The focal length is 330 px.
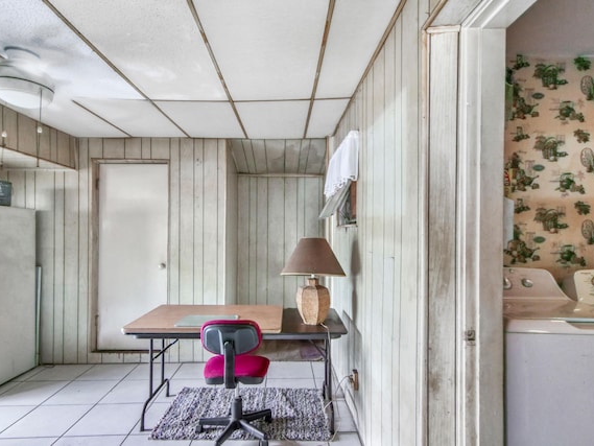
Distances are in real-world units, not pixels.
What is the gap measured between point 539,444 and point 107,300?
12.4 feet

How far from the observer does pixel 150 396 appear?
94.0 inches

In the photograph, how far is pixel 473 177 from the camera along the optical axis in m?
1.09

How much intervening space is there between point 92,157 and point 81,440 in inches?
104

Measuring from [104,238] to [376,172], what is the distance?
10.1 feet

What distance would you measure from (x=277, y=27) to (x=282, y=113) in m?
1.19

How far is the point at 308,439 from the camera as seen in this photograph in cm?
223

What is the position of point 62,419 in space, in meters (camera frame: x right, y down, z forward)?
(-1.75, 1.46, 2.43)

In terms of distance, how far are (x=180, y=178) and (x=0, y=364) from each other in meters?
2.31

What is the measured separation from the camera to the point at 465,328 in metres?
1.11

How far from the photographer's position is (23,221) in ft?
10.5

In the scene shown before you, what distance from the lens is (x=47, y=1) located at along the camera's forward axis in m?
1.34

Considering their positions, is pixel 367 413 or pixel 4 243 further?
pixel 4 243

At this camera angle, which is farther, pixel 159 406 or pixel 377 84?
pixel 159 406

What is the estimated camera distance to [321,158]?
160 inches

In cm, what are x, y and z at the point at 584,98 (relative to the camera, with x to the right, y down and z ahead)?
(132, -57, 154)

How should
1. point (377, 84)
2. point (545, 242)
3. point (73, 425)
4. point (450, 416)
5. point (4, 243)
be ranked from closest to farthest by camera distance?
point (450, 416), point (545, 242), point (377, 84), point (73, 425), point (4, 243)

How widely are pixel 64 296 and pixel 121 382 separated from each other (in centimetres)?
117

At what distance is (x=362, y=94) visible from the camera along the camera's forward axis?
214 cm

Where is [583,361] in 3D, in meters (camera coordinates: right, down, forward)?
(0.90, 0.43, 1.05)

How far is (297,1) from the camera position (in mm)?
1377

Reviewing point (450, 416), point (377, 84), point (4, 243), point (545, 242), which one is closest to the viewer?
point (450, 416)

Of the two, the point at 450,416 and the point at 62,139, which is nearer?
the point at 450,416
